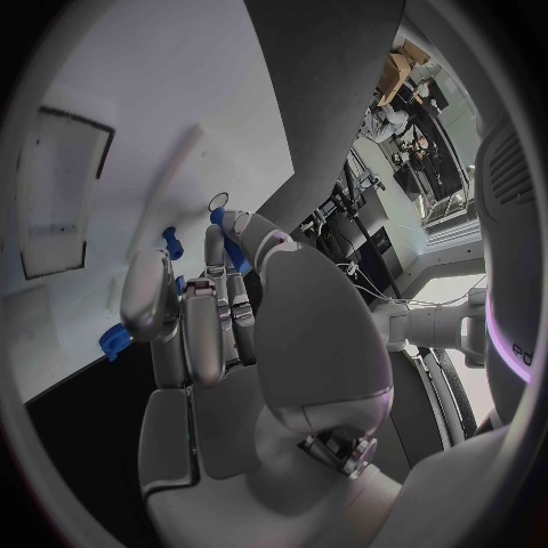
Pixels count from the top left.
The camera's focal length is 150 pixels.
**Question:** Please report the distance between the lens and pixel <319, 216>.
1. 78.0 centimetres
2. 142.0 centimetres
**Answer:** 2. 142.0 centimetres

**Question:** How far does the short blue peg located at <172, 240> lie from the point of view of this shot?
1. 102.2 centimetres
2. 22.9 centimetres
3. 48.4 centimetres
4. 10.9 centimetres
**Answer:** 4. 10.9 centimetres

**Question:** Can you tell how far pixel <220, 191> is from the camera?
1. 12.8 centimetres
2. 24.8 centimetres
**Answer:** 1. 12.8 centimetres

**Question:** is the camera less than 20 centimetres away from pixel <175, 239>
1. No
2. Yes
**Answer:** 2. Yes

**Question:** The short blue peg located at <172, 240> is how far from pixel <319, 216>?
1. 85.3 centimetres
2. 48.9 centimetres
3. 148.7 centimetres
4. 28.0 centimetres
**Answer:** 3. 148.7 centimetres

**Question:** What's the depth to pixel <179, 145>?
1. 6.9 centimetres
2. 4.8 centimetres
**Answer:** 1. 6.9 centimetres

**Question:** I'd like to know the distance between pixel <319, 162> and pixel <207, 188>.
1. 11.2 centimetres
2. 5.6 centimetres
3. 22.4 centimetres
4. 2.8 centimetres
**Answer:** 3. 22.4 centimetres

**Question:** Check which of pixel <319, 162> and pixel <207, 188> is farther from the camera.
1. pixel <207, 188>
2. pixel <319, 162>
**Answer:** 2. pixel <319, 162>

